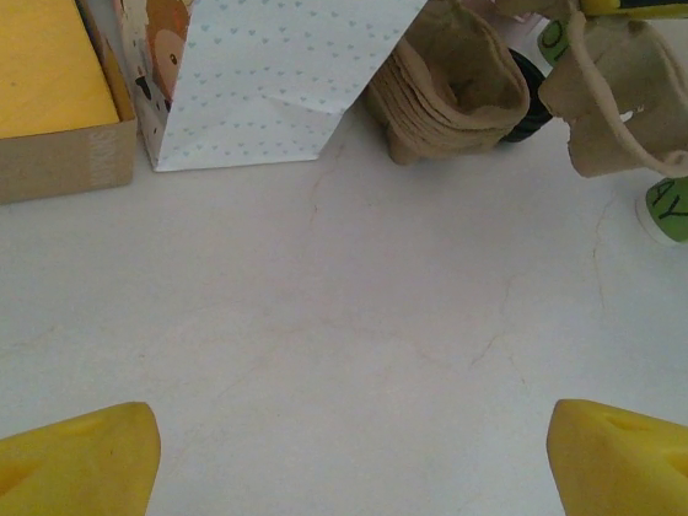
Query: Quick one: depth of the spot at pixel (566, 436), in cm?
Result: 8.7 cm
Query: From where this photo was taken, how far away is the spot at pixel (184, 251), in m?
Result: 0.276 m
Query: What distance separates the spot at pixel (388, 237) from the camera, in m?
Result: 0.343 m
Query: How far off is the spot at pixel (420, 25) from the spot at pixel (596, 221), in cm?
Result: 25.2 cm
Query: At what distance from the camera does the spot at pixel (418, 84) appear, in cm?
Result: 30.7 cm
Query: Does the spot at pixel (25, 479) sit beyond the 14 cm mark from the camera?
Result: nope
